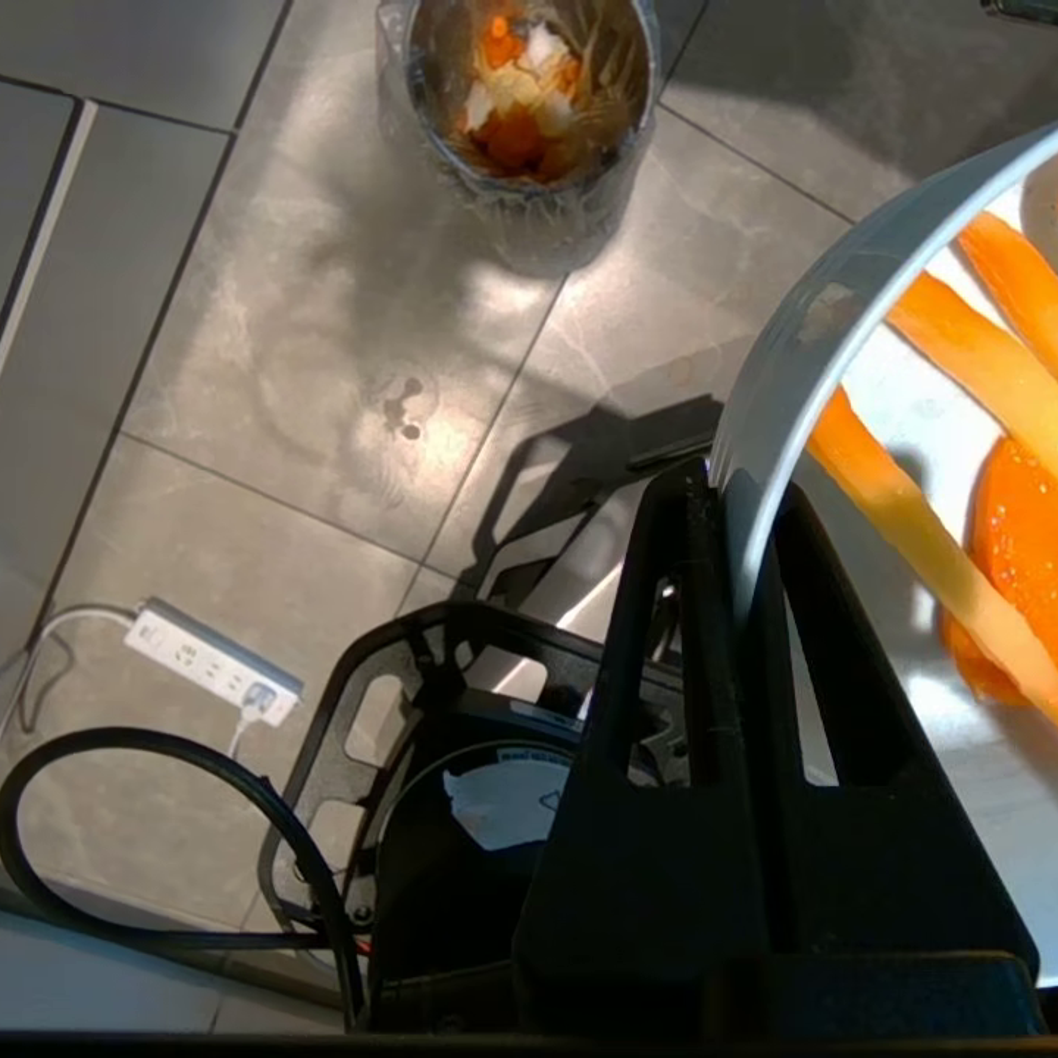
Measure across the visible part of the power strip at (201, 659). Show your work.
True span ~ 20.9 cm
Edges: (135, 618), (288, 712)
Span in pixels = sqrt((288 - 135)**2 + (712 - 618)**2) = 180 px
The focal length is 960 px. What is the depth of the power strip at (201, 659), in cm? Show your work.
Depth = focal length * true span / span in pixels = 960 * 20.9 / 180 = 111.5 cm
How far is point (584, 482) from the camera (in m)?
1.148
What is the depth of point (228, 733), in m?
1.218
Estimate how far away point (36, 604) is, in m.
1.026
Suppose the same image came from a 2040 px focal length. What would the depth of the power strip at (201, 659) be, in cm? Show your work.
Depth = focal length * true span / span in pixels = 2040 * 20.9 / 180 = 236.9 cm
